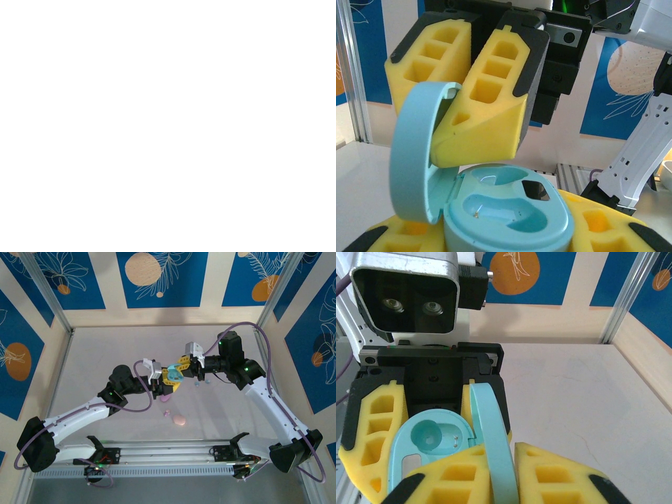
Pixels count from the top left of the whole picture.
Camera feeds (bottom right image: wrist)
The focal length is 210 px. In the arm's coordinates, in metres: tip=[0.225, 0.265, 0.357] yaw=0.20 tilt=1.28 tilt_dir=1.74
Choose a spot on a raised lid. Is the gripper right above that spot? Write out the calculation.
Raised lid: pixel (493, 430)
Spot straight below the gripper: (506, 451)
Error right in the image ≈ -0.007 m
Error up in the image ≈ -0.005 m, after correcting for the viewing angle (in raw pixels, the point is above the landing spot)
Image right, in the arm's axes = (cos(yaw), sin(yaw)) = (cos(0.20), sin(0.20)) = (0.980, 0.199)
Image up, in the arm's axes = (-sin(yaw), cos(yaw)) = (-0.199, 0.980)
Move = error right · image right + error up · image up = -0.007 · (0.980, 0.199) + (-0.005) · (-0.199, 0.980) = (-0.006, -0.006) m
Target = tip + move = (0.225, 0.265) + (-0.006, -0.006) = (0.219, 0.259) m
Length of the move = √((-0.006)² + (-0.006)²) = 0.008 m
Lined up (within 0.02 m)? 0.008 < 0.02, so yes
